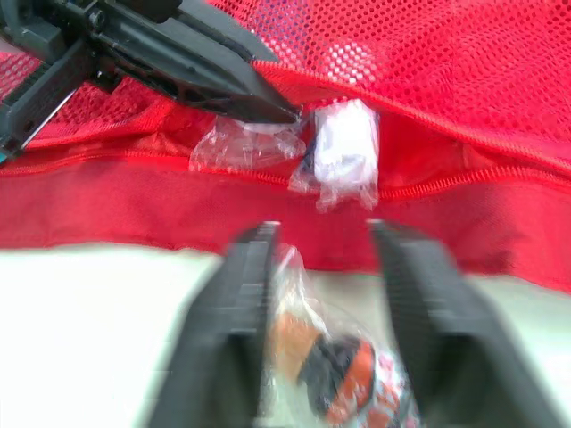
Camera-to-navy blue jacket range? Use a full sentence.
I can't spot any navy blue jacket.
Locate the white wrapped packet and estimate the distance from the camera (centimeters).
x=343, y=147, 12.1 centimetres
